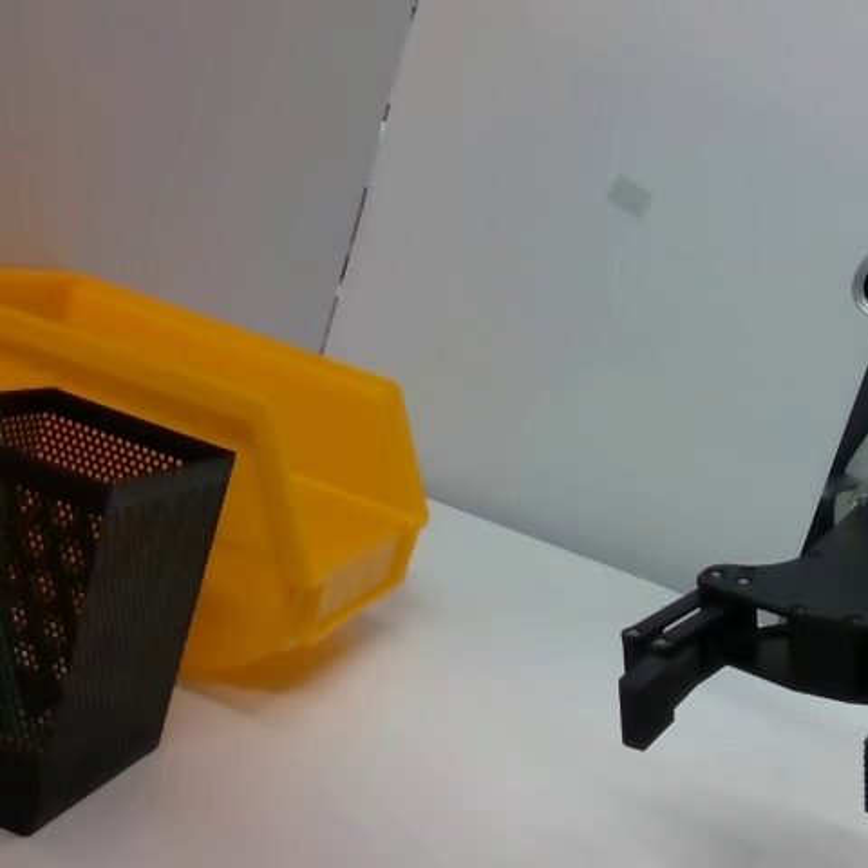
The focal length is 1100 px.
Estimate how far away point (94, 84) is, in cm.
54.4
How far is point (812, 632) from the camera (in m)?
0.33
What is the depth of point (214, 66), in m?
0.63
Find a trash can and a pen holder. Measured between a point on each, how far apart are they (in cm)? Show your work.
Trash can: at (140, 588), depth: about 33.3 cm
Pen holder: at (82, 633), depth: about 31.0 cm
Gap across the image: about 1.2 cm
Depth gap = 33.3 - 31.0 = 2.3 cm
Straight-line distance = sqrt(gap across the image^2 + depth gap^2) = sqrt(1.2^2 + 2.3^2) = 2.6 cm
